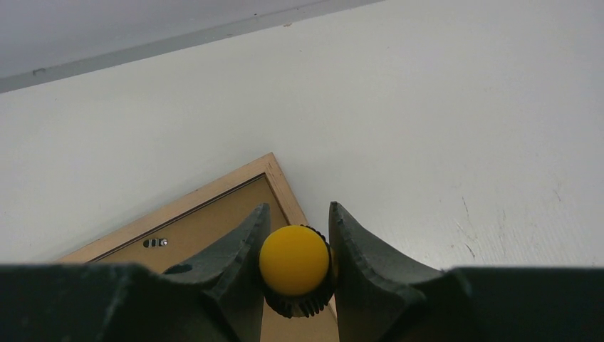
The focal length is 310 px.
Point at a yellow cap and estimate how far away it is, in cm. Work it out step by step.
Pixel: (294, 256)
Edge pixels: (294, 226), (294, 296)
Apparent span = 296 − 226 = 70 px
Real span ≈ 2.2 cm
Distance = focal length × real span / apparent span = 310 × 2.2 / 70 = 9.7 cm
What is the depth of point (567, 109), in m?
0.307
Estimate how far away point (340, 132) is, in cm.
31.5
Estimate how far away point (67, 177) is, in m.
0.320
